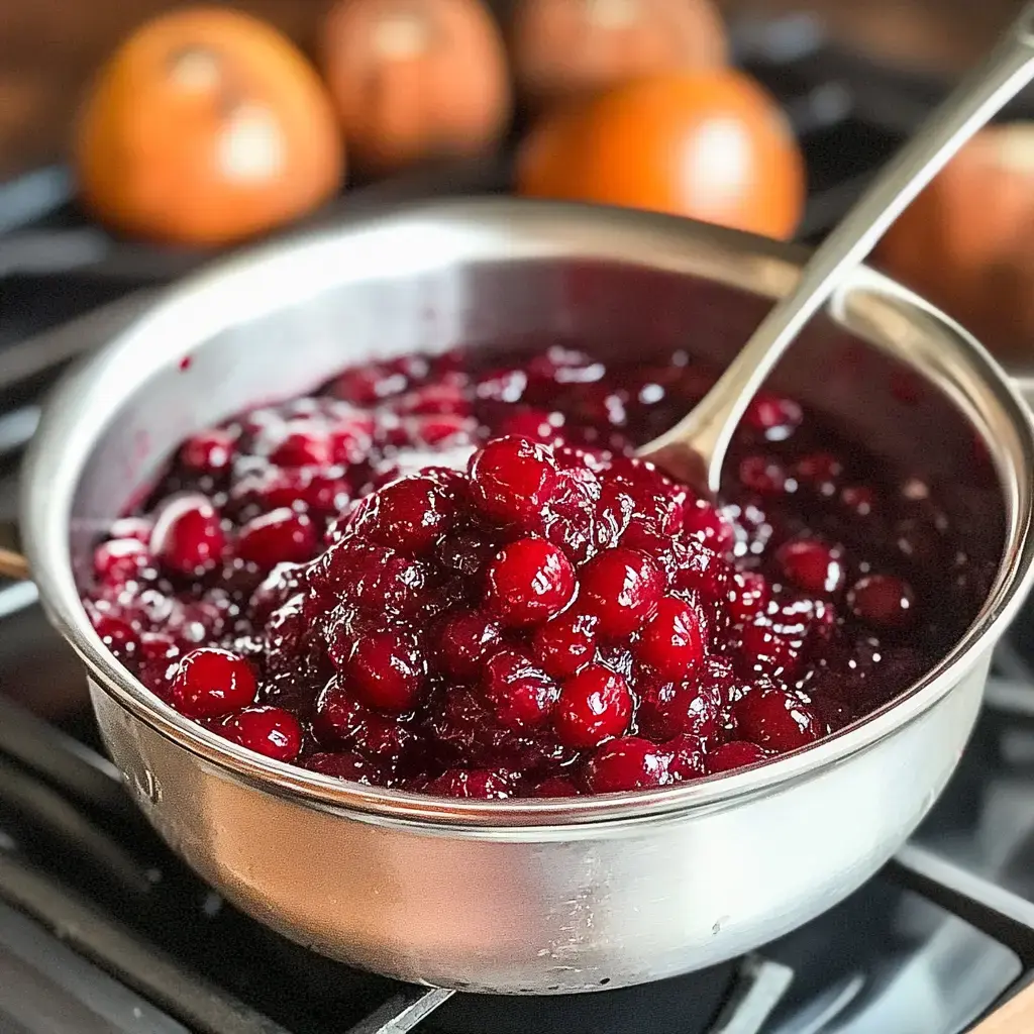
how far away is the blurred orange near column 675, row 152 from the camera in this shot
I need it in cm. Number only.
49.5
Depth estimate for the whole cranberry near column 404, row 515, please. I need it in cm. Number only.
35.0
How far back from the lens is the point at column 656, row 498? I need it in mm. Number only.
363
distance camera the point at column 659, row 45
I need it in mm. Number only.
563
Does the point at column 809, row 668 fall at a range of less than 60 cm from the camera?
Yes
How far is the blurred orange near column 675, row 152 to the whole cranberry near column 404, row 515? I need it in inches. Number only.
7.0
